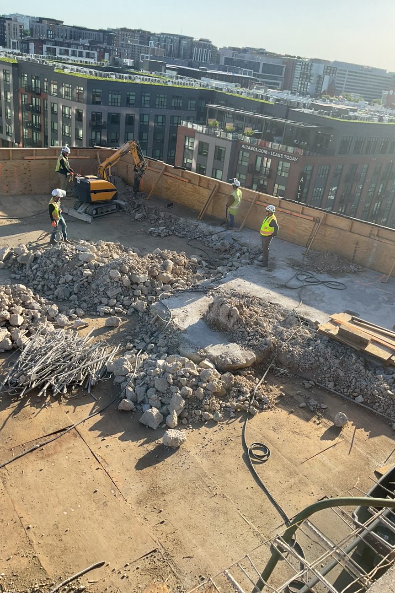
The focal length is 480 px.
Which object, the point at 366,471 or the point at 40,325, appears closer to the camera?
the point at 366,471

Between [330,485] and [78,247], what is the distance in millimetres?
9631

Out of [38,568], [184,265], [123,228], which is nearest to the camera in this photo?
[38,568]

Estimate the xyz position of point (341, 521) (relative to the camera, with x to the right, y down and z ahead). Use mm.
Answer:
(2375, 3712, 7863)

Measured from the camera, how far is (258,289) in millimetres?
13367

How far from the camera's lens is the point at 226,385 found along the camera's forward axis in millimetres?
10070

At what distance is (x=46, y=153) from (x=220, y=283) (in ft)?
36.7

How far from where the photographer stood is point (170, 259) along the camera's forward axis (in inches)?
572

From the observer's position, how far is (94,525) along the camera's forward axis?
736cm

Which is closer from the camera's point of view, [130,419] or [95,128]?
[130,419]

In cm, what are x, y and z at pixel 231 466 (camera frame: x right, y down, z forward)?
(61, 307, 858)

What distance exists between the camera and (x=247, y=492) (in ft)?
26.7

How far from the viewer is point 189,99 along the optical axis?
5619cm

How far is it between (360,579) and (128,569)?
341 cm

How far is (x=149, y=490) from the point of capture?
8.00 m

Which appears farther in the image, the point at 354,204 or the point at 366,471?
the point at 354,204

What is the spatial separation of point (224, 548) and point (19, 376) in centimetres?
534

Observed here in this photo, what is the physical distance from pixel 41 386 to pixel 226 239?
9.17m

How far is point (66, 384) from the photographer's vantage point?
9.87 m

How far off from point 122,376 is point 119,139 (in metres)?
46.4

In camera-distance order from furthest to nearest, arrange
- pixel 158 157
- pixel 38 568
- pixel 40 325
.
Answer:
1. pixel 158 157
2. pixel 40 325
3. pixel 38 568

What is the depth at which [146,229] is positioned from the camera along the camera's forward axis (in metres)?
18.4

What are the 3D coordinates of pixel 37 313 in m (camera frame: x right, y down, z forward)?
(-3.92, 0.42, 11.69)
